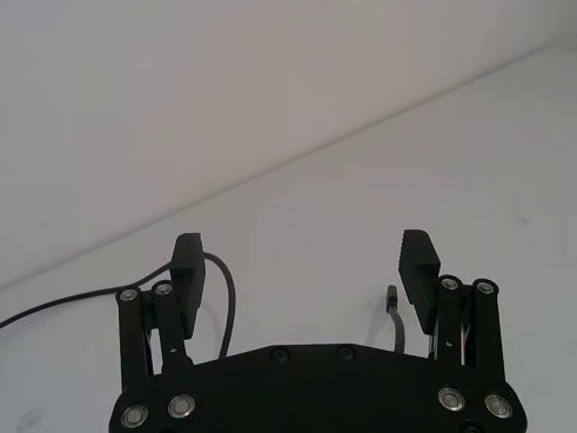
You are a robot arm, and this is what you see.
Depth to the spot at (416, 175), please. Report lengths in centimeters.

About 53.3 centimeters.

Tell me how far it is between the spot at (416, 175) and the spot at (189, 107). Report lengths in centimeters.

About 27.4 centimeters.

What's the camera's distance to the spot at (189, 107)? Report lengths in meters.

About 0.531 meters.

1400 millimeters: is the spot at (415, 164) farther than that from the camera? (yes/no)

No.

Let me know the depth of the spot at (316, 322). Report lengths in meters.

About 0.375 meters.

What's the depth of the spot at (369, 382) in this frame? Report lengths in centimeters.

About 11.3 centimeters.

